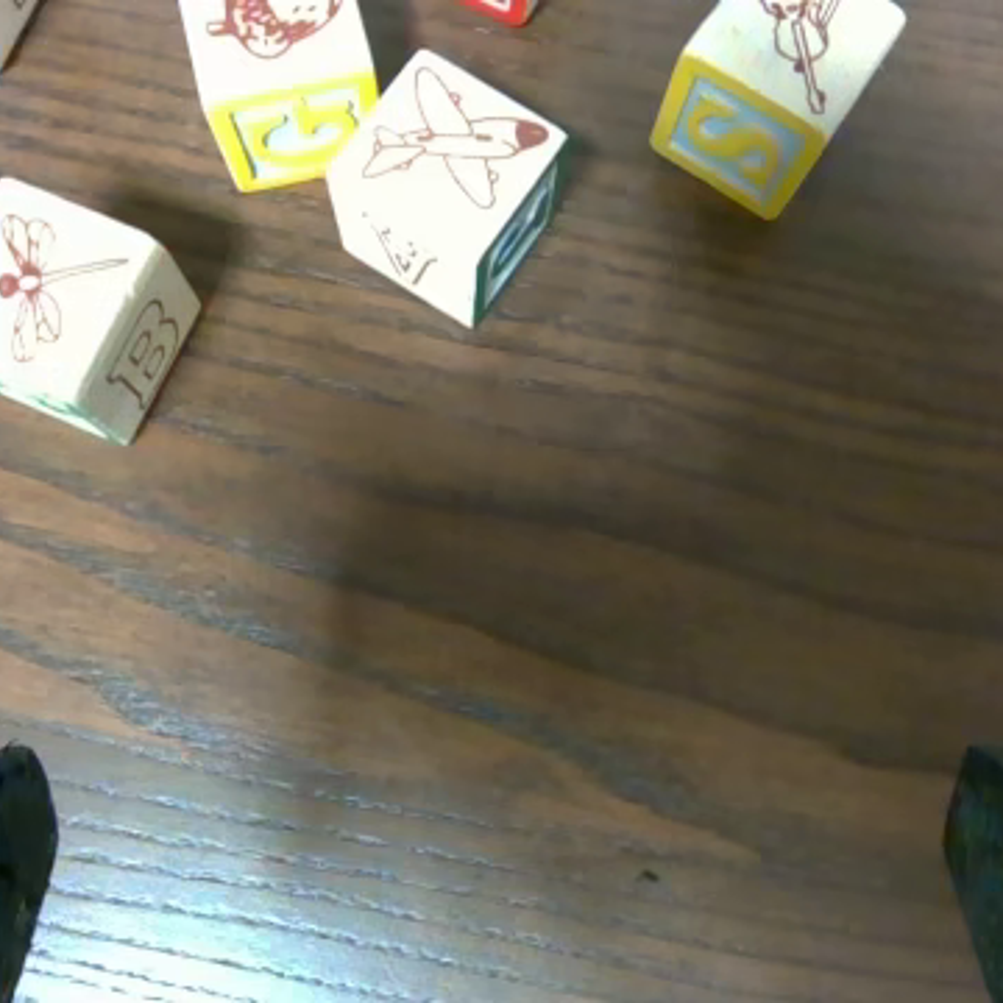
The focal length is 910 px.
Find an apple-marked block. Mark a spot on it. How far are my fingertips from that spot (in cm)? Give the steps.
Where the fingertips would meet: at (482, 829), depth ≈ 9.5 cm
Apple-marked block: at (280, 51), depth ≈ 15.3 cm
Ahead = object depth − fingertip depth = 15.3 − 9.5 = 5.8 cm
Right of the fingertips ≈ -3.5 cm
Down from the fingertips ≈ -11.1 cm
Distance = √(ahead² + right² + down²) = √(5.8² + (-3.5)² + (-11.1)²) = 13.0 cm
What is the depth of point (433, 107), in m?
0.151
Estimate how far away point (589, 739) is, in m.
0.160
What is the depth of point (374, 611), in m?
0.164
